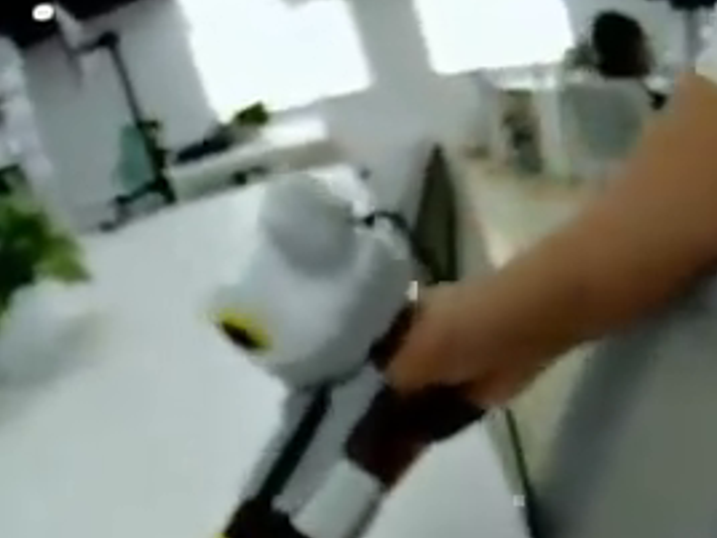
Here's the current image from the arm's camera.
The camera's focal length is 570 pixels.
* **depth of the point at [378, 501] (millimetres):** 207
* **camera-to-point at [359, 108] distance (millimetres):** 4863
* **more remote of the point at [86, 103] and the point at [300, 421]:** point at [86, 103]
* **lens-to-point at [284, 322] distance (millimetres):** 220
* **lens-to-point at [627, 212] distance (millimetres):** 259
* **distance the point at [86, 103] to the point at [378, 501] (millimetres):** 5130
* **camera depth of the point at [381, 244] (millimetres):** 232
